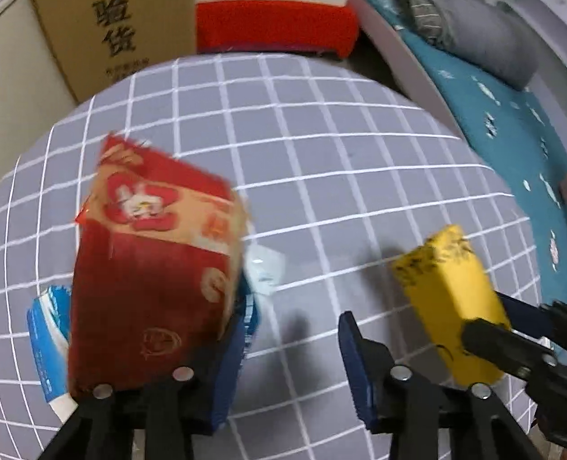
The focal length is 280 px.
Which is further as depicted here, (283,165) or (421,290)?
(283,165)

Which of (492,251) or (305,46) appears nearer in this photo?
(492,251)

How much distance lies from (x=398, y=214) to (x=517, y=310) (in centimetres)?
10.9

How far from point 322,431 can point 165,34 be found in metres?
0.947

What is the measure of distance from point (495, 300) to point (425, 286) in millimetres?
43

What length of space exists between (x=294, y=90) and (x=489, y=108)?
1.057 m

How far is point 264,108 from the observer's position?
0.199 metres

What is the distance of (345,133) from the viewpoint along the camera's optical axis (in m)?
0.204

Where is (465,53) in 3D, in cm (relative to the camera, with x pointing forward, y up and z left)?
(82.4, 79.5, -77.6)

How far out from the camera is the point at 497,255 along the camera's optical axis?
197 millimetres

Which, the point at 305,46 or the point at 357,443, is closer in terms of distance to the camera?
the point at 357,443

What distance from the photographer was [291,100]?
0.676 feet

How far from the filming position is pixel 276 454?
12.3cm

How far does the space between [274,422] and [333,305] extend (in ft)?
0.261

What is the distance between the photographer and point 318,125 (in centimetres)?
20.2

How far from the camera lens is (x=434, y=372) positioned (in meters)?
0.154

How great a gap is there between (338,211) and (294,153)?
5.1 centimetres

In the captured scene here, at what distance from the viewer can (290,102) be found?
0.673 feet

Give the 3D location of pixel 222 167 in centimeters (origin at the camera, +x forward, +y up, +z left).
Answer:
(17.6, 4.1, 4.0)

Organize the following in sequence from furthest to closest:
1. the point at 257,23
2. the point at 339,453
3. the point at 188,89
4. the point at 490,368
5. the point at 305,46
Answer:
the point at 305,46 → the point at 257,23 → the point at 188,89 → the point at 339,453 → the point at 490,368

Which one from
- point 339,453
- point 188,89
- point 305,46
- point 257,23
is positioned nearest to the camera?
point 339,453

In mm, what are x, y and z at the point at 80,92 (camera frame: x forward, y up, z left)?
(674, 489, 694)

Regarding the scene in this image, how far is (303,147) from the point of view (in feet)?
0.632
